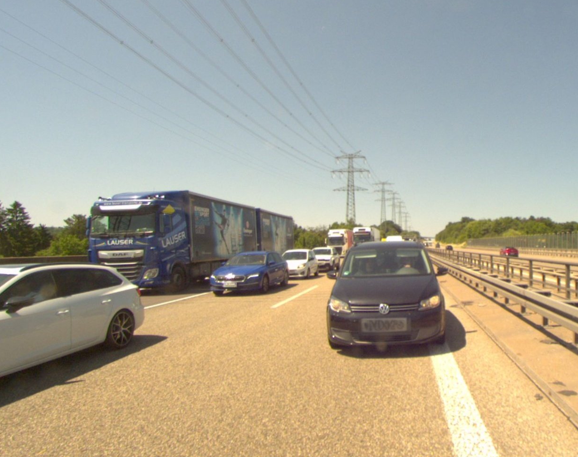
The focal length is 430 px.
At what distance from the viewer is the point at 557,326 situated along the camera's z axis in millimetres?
4803

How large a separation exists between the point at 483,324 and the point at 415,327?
116 inches

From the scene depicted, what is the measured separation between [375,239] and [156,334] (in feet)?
147

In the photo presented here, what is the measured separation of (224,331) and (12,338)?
4039mm

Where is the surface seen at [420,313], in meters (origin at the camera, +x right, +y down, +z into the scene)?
(1.82, 1.17, 5.65)

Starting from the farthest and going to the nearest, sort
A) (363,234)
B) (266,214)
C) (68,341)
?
(363,234) → (266,214) → (68,341)

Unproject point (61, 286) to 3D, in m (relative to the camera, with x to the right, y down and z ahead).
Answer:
(-3.03, 0.84, 7.03)

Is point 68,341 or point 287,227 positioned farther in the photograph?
point 287,227

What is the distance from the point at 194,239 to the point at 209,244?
4.21 ft

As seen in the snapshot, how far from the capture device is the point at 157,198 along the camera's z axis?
17.4 metres

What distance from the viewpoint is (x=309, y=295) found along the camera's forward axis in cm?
1504

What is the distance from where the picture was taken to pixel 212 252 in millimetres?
20432

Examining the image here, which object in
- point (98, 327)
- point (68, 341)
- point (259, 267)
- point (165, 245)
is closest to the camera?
point (68, 341)

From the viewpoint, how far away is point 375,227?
179 ft

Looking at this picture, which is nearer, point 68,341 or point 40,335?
point 40,335

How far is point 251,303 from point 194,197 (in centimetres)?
672

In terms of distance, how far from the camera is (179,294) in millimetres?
17546

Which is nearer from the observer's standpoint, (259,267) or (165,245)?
(259,267)

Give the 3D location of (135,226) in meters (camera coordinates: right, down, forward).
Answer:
(-5.63, -0.04, 18.90)

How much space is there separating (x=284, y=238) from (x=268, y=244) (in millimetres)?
3940

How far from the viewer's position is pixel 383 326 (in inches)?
215

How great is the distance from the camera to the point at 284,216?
3168cm

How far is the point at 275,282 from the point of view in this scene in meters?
16.4
